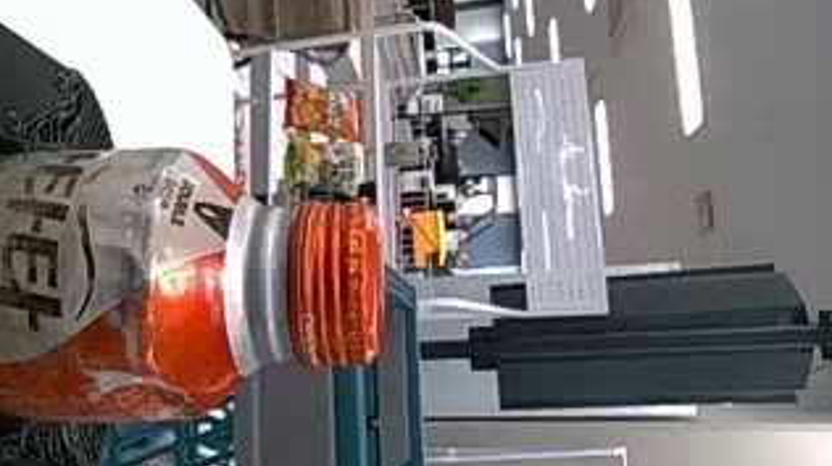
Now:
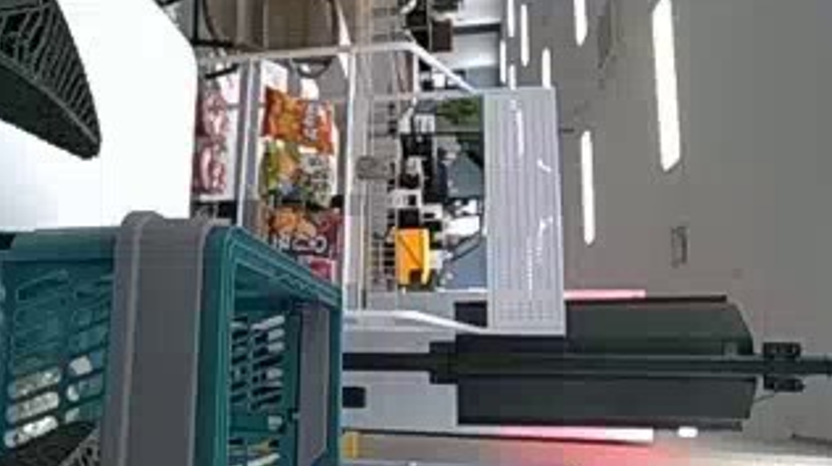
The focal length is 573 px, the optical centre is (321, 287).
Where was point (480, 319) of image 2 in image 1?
[519, 302]
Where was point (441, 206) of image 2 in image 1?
[453, 186]
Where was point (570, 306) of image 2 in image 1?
[611, 284]
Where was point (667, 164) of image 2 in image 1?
[689, 129]
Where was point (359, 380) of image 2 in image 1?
hidden
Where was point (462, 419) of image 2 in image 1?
[504, 404]
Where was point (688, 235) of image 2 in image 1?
[713, 202]
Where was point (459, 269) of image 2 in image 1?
[474, 249]
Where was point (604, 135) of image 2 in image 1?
[619, 103]
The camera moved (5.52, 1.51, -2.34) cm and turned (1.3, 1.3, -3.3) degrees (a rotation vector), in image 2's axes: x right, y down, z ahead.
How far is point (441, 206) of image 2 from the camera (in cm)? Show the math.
Match in image 1: (453, 186)
Lens distortion: small
Without the rotation = (453, 186) rotated by (-1.3, -1.3, 3.3) degrees = (444, 207)
Parallax in x = 444 - 441 = 3 px, too small to triangulate
Depth ≈ 838.1 cm
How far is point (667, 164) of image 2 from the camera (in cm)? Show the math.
Match in image 1: (689, 129)
Lens distortion: small
Without the rotation = (689, 129) rotated by (-1.3, -1.3, 3.3) degrees = (677, 166)
Parallax in x = 677 - 667 = 10 px
Pixels from centre = 677 - 321 = 356 px
Depth = (focal length × move right - pixels from centre × move ahead) / parallax = (573 × 5.52 - 356 × (-2.34)) / 10 = (3162.96 - (-833.04)) / 10 = 3996 / 10 = 399.6 cm
